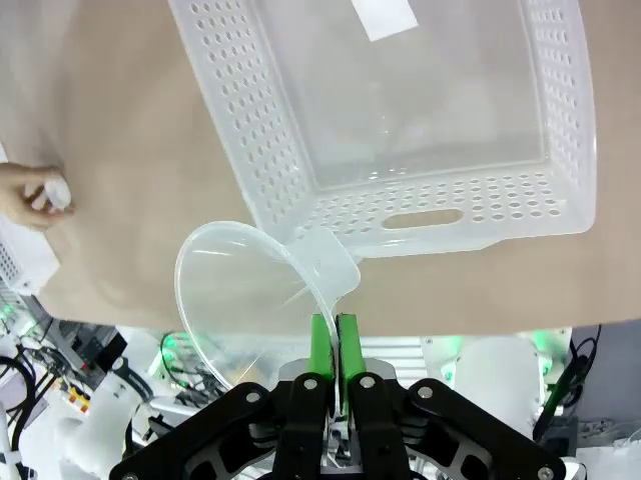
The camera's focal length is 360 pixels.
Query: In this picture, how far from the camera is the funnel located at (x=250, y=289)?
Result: About 183 millimetres
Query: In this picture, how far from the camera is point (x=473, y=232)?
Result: About 230 millimetres
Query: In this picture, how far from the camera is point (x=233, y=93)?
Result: About 221 millimetres
